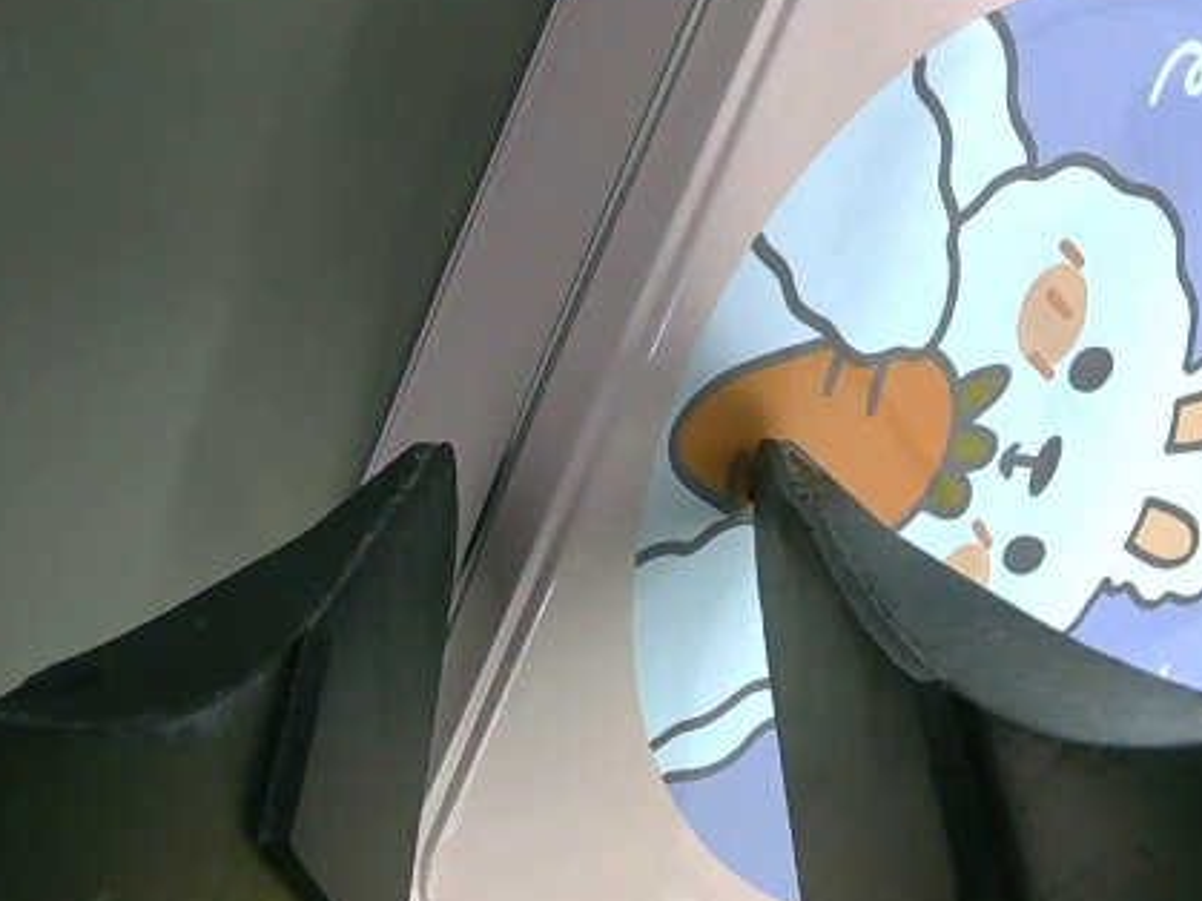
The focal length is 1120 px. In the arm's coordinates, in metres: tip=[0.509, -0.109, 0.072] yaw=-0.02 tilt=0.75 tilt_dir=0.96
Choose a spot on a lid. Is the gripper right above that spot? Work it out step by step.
Lid: at (1028, 193)
Where the gripper would land: (601, 470)
Error right in the image ≈ 0.062 m
Error up in the image ≈ 0.034 m
Image right, in the arm's axes = (cos(yaw), sin(yaw)) = (cos(-0.02), sin(-0.02)) = (1.000, -0.020)
Image up, in the arm's axes = (-sin(yaw), cos(yaw)) = (0.020, 1.000)
Move = error right × image right + error up × image up = 0.062 × (1.000, -0.020) + 0.034 × (0.020, 1.000) = (0.063, 0.033) m
Goal = tip + move = (0.509, -0.109) + (0.063, 0.033) = (0.572, -0.076) m
Distance to move = √(0.063² + 0.033²) = 0.071 m
Lined up (within 0.02 m)? 0.071 ≥ 0.02, so no
